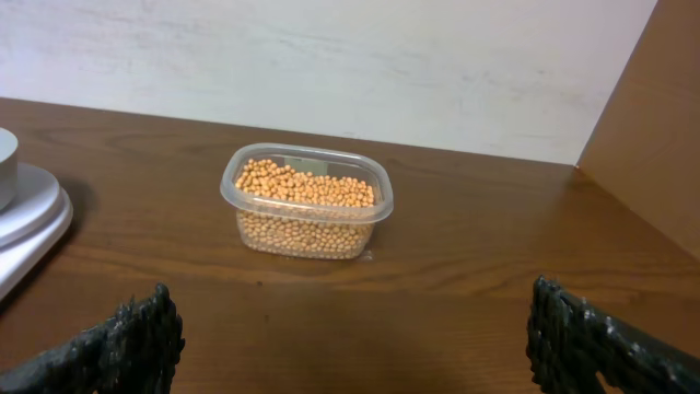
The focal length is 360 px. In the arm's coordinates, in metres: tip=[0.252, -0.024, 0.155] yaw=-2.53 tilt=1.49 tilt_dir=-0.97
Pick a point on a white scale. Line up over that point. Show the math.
White scale: pixel (37, 212)
Going straight down, the gripper lands: below the picture
Offset right in the picture ≈ -0.242 m
Offset up in the picture ≈ 0.179 m
Picture right, in the arm's axes = (cos(yaw), sin(yaw)) = (cos(-2.53), sin(-2.53)) = (-0.819, -0.574)
Picture up, in the arm's axes = (-sin(yaw), cos(yaw)) = (0.574, -0.819)
Move = offset right × picture right + offset up × picture up = -0.242 × (-0.819, -0.574) + 0.179 × (0.574, -0.819) = (0.301, -0.008) m
New position = tip + move = (0.252, -0.024) + (0.301, -0.008) = (0.553, -0.032) m
Length of the move = √(0.301² + (-0.008)²) = 0.301 m
Already lined up (within 0.02 m)? 0.301 ≥ 0.02, so no
